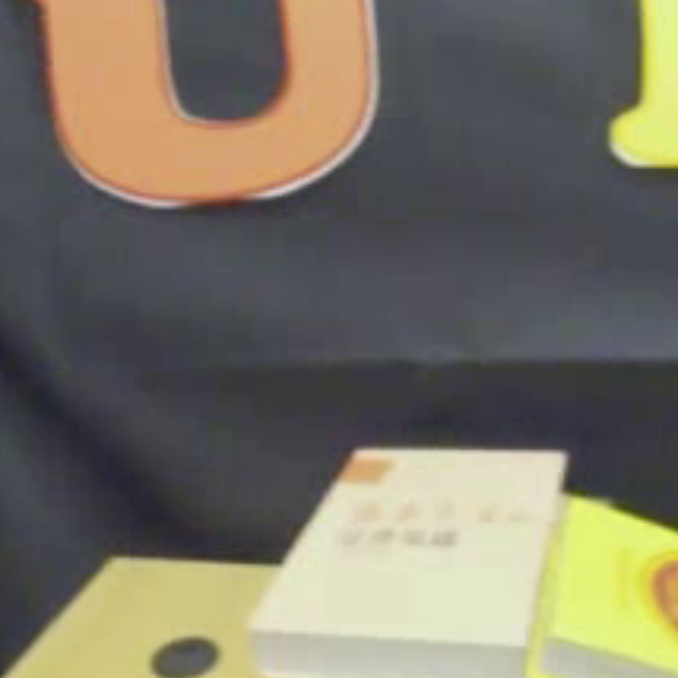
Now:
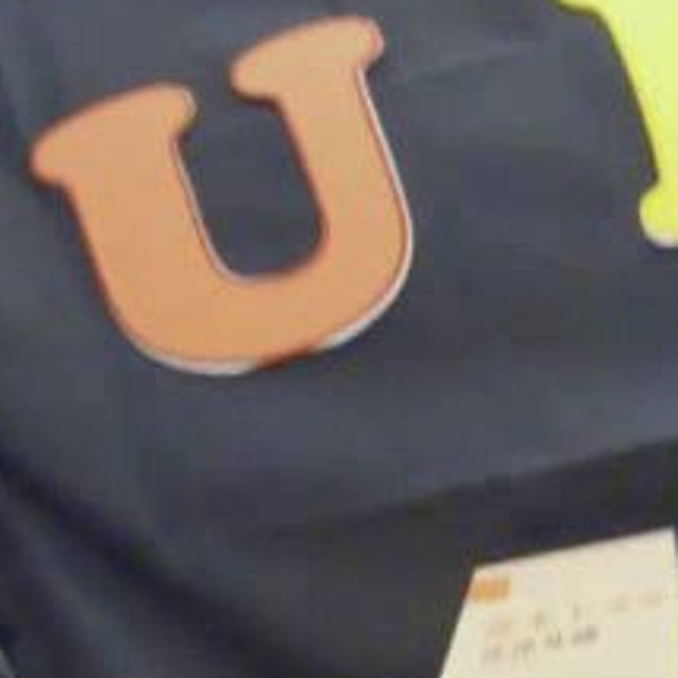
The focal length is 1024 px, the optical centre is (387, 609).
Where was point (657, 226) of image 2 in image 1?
[626, 146]
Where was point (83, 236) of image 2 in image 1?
[47, 51]
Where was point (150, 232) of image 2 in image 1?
[113, 58]
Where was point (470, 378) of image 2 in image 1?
[397, 260]
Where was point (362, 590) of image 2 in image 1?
[243, 445]
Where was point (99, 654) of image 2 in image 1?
out of view
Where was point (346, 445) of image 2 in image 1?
[257, 303]
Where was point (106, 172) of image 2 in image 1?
out of view
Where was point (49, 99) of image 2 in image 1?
out of view
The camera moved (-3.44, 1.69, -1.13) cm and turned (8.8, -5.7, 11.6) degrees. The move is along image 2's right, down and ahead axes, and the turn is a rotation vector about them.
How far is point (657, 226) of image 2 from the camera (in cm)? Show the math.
Same point in image 1: (626, 146)
Lens distortion: too large to triangulate
Depth ≈ 74.1 cm
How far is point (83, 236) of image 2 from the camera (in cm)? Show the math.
Same point in image 1: (47, 51)
Lens distortion: too large to triangulate
Depth ≈ 82.8 cm
